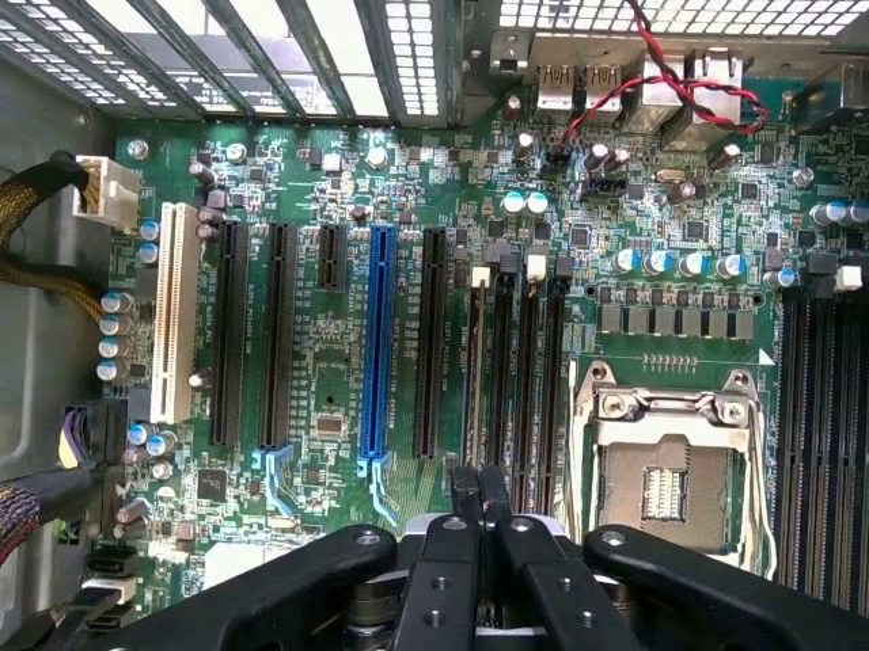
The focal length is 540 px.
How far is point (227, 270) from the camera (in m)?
0.21
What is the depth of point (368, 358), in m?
0.21
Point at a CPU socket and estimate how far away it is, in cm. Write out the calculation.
Position in the image: (666, 476)
Opposite edges: (570, 461), (761, 471)
Span in the image = √((761 - 570)² + (471 - 461)²) = 191 px
Actual span ≈ 7.6 cm
Depth = focal length · actual span / span in the image = 540 · 7.6 / 191 = 21.5 cm
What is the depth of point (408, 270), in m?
0.22
